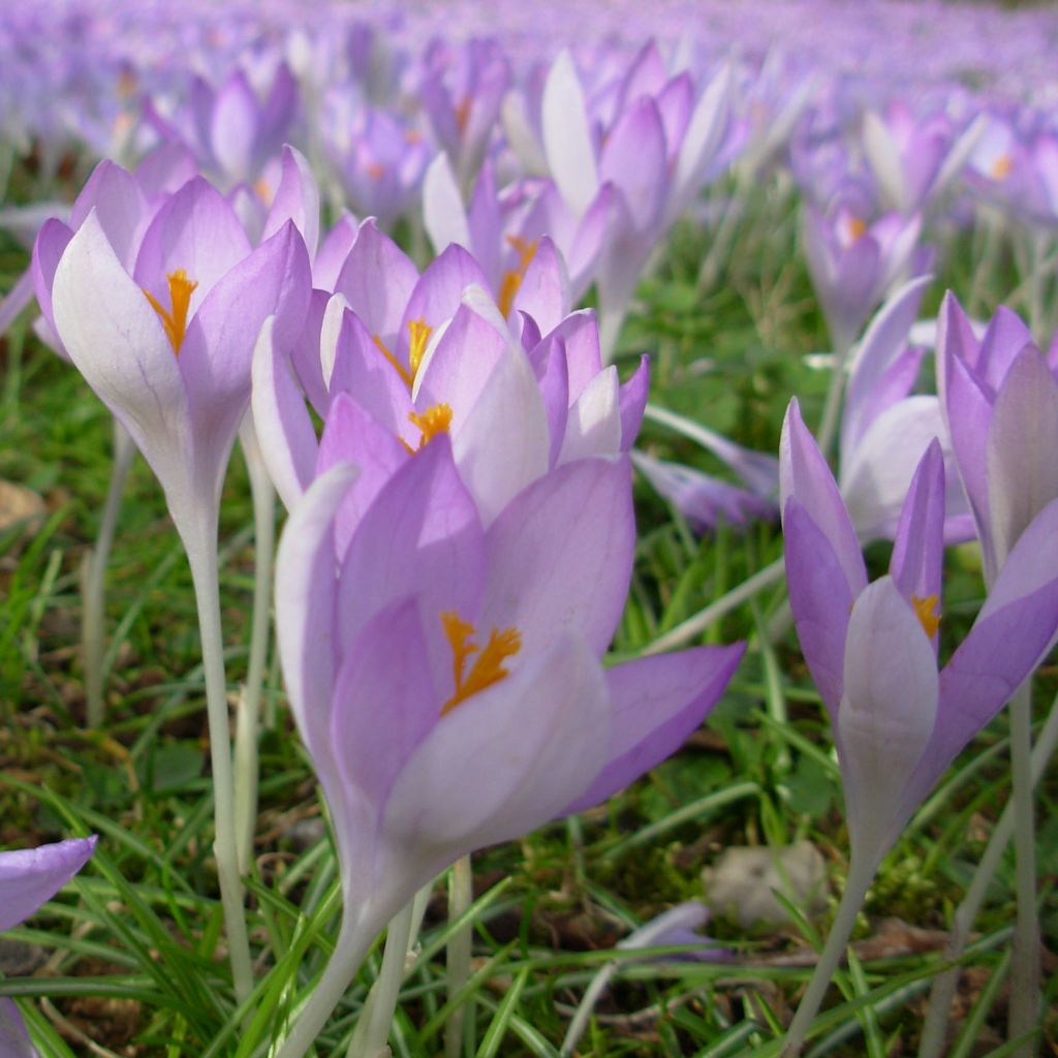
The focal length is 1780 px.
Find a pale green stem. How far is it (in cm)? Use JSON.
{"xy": [219, 748], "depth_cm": 24.0}
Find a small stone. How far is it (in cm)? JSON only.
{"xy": [764, 876], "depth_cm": 34.6}
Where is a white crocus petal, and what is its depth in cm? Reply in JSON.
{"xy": [124, 353], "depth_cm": 22.0}
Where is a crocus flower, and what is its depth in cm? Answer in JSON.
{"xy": [467, 671], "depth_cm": 20.6}
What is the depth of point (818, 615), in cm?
21.3
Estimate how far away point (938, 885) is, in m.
0.344
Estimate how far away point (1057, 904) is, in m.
0.335
